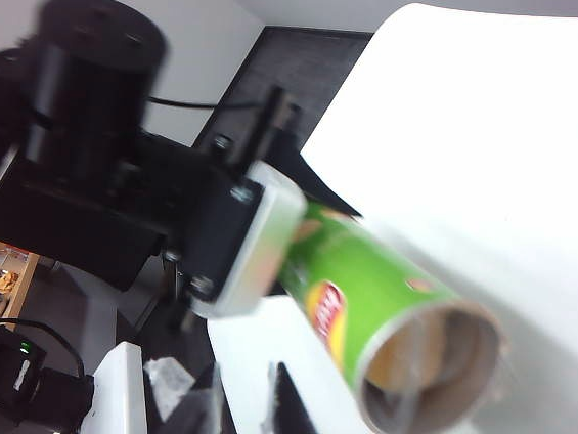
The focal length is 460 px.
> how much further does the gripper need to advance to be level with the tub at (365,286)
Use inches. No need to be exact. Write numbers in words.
four inches
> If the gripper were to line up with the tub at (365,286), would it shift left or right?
right
